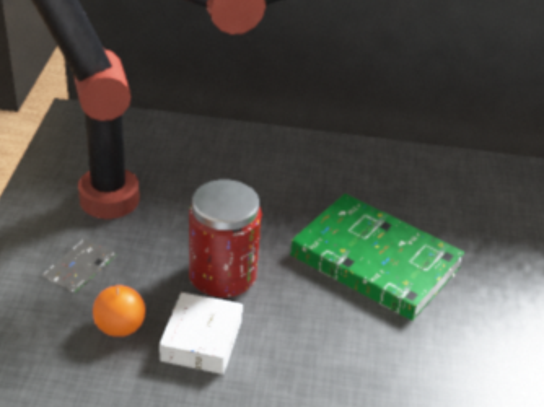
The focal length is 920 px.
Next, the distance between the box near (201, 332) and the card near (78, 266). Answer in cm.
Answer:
21.1 centimetres
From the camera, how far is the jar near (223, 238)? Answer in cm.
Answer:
107.1 centimetres
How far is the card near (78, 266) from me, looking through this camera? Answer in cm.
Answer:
116.5 centimetres
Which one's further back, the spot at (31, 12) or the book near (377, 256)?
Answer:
the spot at (31, 12)
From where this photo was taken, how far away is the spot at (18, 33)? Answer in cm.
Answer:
240.9 centimetres
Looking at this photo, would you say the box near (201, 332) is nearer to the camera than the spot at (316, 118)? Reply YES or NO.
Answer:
YES
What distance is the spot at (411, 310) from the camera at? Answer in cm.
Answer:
112.2 centimetres
